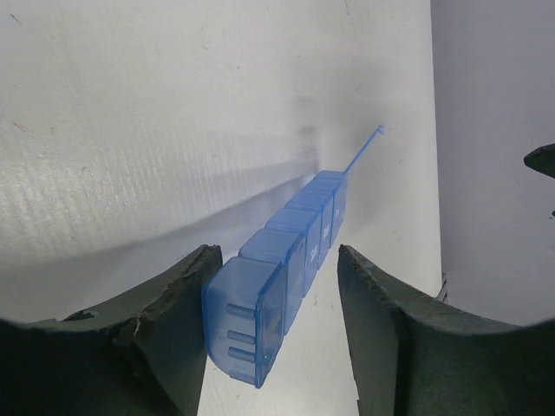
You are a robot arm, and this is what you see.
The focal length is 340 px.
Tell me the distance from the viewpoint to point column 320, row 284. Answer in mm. 270 mm.
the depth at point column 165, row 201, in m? 0.157 m.
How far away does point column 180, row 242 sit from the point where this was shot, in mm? 165 mm.
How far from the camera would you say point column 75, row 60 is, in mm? 125 mm.
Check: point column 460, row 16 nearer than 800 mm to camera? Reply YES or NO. YES.
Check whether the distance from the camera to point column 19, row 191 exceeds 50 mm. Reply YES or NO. YES.
